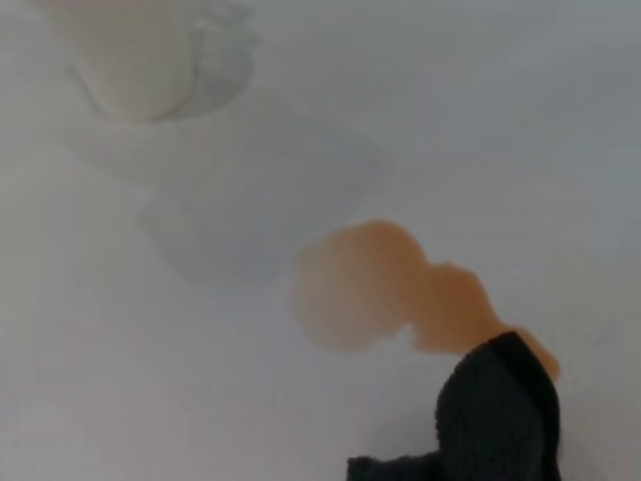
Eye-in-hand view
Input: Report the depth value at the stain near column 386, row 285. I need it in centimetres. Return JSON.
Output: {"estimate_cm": 26.0}
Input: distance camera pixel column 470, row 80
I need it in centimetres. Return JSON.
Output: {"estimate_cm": 32.8}
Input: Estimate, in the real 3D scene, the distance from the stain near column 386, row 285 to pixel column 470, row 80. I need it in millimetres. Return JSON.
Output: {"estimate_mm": 136}
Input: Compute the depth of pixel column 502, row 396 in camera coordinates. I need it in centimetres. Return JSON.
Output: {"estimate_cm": 18.4}
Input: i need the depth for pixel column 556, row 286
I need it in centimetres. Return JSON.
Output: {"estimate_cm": 25.3}
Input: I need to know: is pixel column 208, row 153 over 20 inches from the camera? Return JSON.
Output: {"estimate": false}
